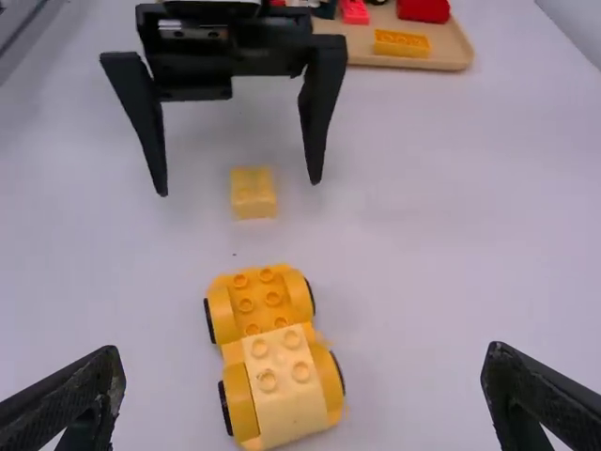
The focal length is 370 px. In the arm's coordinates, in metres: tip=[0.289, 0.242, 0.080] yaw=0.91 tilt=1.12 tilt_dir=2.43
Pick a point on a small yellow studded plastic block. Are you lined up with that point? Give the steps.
Small yellow studded plastic block: at (254, 192)
Spot straight below the gripper: (285, 428)
Gap right in the picture ≈ -0.026 m
Gap up in the picture ≈ 0.154 m
Picture right, in the arm's axes = (cos(yaw), sin(yaw)) = (cos(0.91), sin(0.91)) = (0.614, 0.790)
Picture up, in the arm's axes = (-sin(yaw), cos(yaw)) = (-0.790, 0.614)
Move = gap right · picture right + gap up · picture up = -0.026 · (0.614, 0.790) + 0.154 · (-0.790, 0.614) = (-0.138, 0.074) m
Target = tip + move = (0.289, 0.242) + (-0.138, 0.074) = (0.151, 0.316) m
Distance to move = √((-0.138)² + 0.074²) = 0.157 m
Lined up (within 0.02 m)? 0.157 ≥ 0.02, so no
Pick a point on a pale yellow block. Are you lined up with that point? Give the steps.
Pale yellow block: at (286, 390)
Spot straight below the gripper: (285, 428)
Gap right in the picture ≈ 0.000 m
Gap up in the picture ≈ 0.015 m
Picture right, in the arm's axes = (cos(yaw), sin(yaw)) = (cos(0.91), sin(0.91)) = (0.614, 0.790)
Picture up, in the arm's axes = (-sin(yaw), cos(yaw)) = (-0.790, 0.614)
Move = gap right · picture right + gap up · picture up = 0.000 · (0.614, 0.790) + 0.015 · (-0.790, 0.614) = (-0.012, 0.009) m
Target = tip + move = (0.289, 0.242) + (-0.012, 0.009) = (0.277, 0.251) m
Distance to move = √((-0.012)² + 0.009²) = 0.015 m
Lined up (within 0.02 m)? 0.015 < 0.02, so yes
